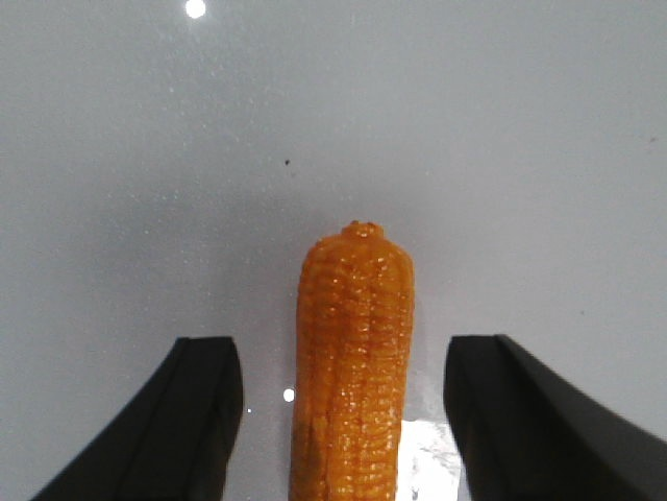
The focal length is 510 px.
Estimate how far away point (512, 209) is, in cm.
22.8
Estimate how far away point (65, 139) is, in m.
0.224
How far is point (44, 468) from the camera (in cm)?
21.1
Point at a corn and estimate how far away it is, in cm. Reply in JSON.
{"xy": [355, 307], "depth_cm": 17.6}
